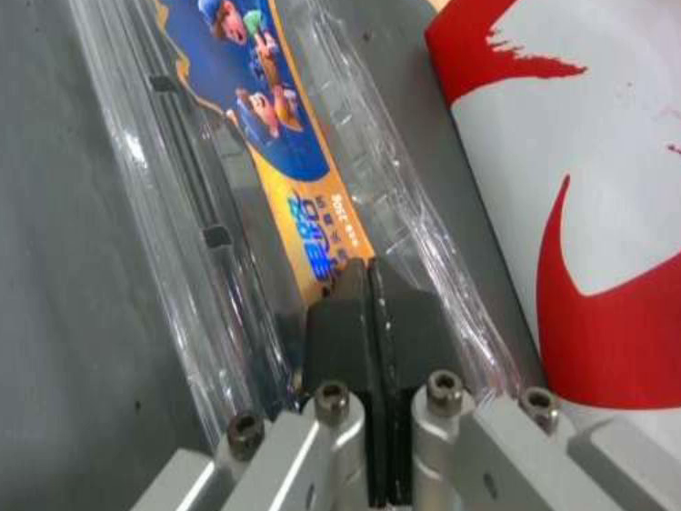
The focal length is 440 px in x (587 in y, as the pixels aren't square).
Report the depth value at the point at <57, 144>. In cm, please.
That's 11.5 cm.

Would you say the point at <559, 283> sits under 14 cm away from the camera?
no

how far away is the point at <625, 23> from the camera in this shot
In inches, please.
Approximately 9.4 in.

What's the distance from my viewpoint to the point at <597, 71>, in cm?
24.6 cm or so.

